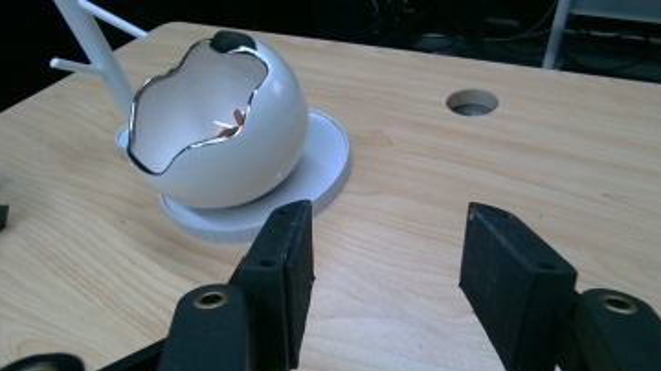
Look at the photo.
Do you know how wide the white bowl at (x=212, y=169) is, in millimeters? about 118 millimeters
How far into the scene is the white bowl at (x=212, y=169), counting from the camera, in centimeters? about 24.9 centimeters
